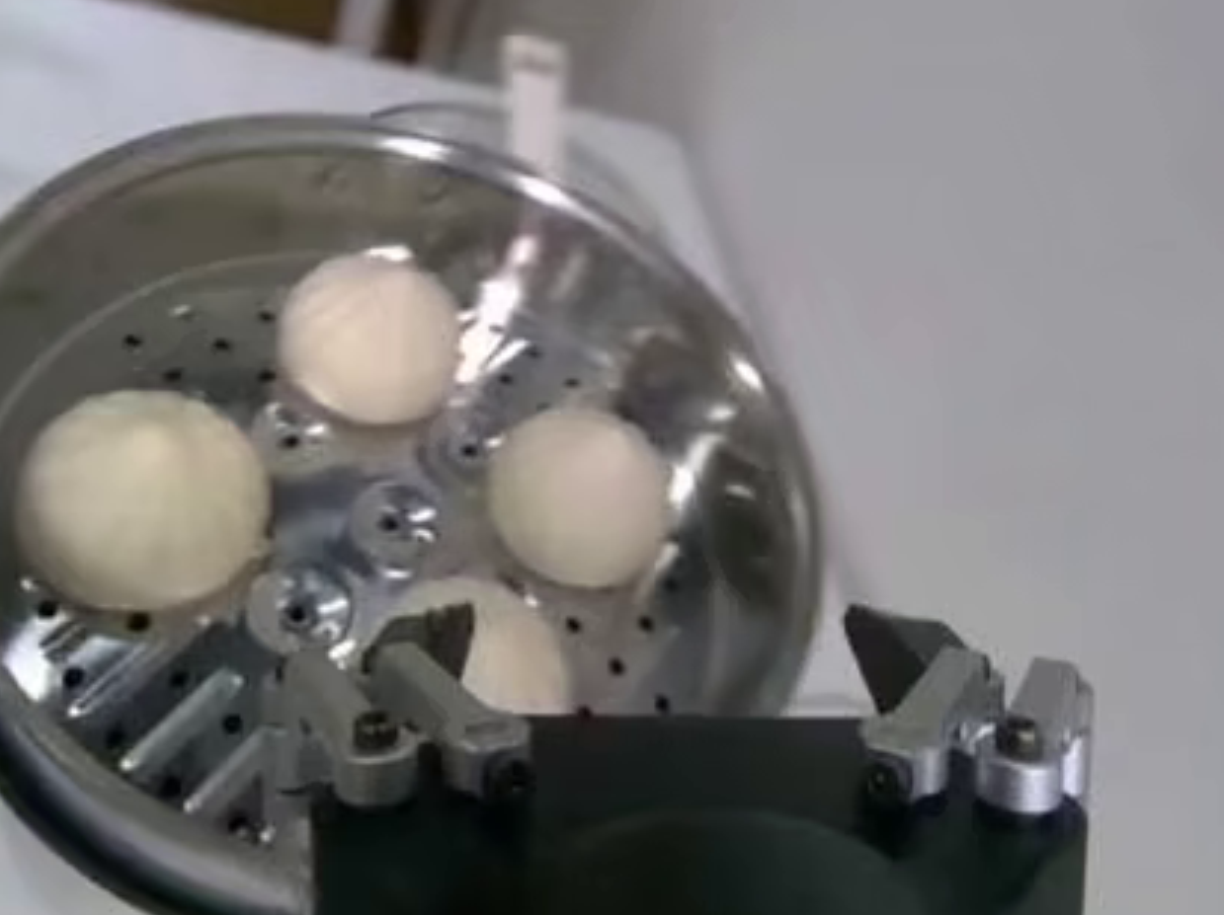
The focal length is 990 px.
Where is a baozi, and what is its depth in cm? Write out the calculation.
Pixel: (140, 498)
Endpoints: (142, 392), (142, 611)
Size in the image = 611 − 392 = 219 px
Physical size ≈ 7.0 cm
Distance = focal length × physical size ÷ size in the image = 990 × 7.0 ÷ 219 = 31.6 cm
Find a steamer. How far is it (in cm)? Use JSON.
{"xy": [16, 321], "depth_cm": 32.9}
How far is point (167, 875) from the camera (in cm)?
25.5
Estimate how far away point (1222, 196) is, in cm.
43.3
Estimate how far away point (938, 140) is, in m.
0.614
